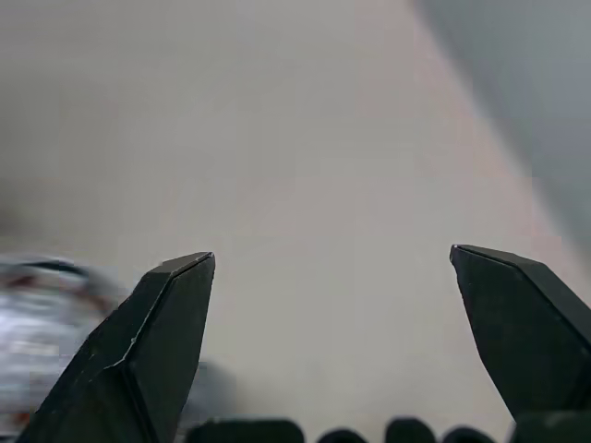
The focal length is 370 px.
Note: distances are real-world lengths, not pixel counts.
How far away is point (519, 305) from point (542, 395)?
0.017 m

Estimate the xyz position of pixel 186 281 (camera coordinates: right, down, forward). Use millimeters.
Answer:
(-24, 14, 82)

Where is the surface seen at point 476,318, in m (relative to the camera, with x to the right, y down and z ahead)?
(0.046, 0.024, 0.090)

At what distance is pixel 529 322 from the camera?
71 millimetres

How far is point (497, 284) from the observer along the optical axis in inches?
3.25

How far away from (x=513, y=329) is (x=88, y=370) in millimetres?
82

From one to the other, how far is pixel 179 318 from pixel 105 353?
1.8cm

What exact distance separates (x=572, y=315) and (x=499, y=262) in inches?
0.79

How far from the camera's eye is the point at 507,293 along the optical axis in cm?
7.9

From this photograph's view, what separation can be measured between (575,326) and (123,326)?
0.263 ft

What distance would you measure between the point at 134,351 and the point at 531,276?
7.8 centimetres

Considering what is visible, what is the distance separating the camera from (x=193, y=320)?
0.285ft

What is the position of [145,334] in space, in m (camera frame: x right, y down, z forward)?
(-0.026, 0.020, 0.064)

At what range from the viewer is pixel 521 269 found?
76mm

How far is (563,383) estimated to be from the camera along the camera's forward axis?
6.3 centimetres

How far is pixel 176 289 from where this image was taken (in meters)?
0.076

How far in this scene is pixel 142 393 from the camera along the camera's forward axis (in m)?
0.062

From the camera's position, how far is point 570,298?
0.224 ft
